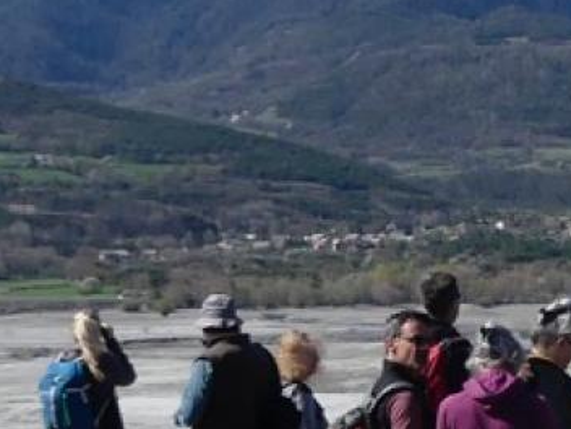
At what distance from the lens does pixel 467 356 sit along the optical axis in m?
8.20

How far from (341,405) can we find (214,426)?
23803 mm

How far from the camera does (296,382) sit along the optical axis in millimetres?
10811

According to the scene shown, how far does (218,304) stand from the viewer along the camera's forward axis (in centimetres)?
1018

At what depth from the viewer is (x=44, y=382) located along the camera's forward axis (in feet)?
41.2

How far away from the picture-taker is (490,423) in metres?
6.99

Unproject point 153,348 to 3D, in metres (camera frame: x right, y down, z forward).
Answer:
(-3.27, 3.45, 57.85)

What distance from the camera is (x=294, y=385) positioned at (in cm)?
1087

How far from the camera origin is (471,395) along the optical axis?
7.07 meters

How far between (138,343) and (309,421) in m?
50.0

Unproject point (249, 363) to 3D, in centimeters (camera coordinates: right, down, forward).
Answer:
(-16, 67, 1015)

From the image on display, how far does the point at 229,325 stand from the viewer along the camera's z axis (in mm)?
10356

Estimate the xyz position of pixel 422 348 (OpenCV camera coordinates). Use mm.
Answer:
(492, 486, 8020)

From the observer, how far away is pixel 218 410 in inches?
397
